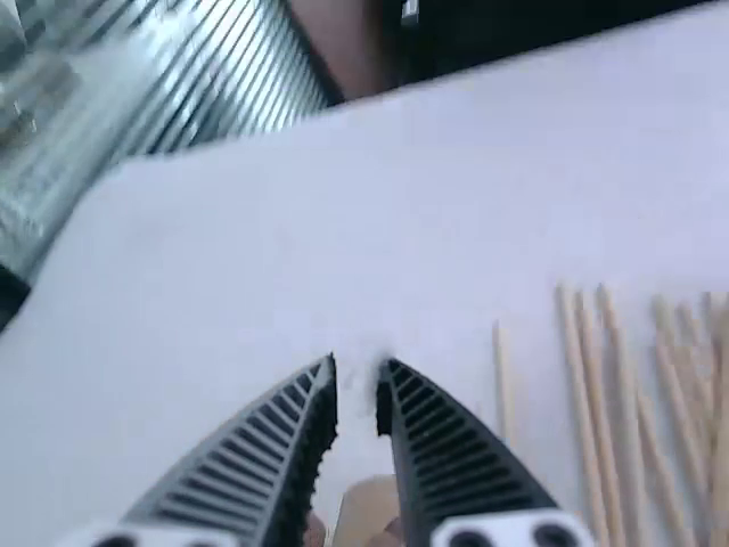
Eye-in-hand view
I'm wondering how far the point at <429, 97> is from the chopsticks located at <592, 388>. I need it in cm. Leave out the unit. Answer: 29.8
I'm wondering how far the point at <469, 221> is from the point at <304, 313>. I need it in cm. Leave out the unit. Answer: 12.6
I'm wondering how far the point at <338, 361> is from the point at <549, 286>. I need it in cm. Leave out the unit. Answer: 12.9
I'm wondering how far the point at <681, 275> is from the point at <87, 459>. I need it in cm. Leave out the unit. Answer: 37.3
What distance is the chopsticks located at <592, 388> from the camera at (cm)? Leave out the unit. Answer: 24.4
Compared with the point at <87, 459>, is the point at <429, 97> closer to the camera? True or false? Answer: false
